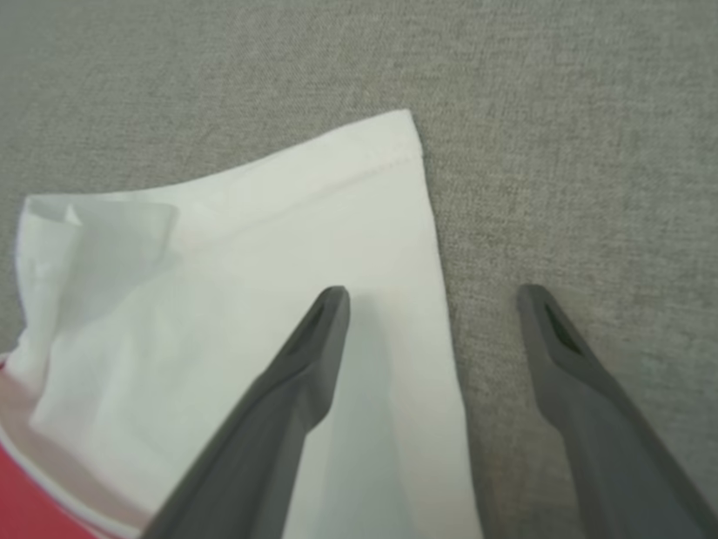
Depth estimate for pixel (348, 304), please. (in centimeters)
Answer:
It's roughly 10.3 cm from the lens.
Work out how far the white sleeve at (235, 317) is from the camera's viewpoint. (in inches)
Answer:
Maybe 4.8 in.
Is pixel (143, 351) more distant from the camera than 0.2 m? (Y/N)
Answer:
N.
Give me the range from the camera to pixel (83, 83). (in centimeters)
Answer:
I'd say 19.6 cm.
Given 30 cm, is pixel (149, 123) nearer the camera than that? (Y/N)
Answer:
Y.
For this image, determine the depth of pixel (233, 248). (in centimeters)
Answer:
It's roughly 13.0 cm from the lens.
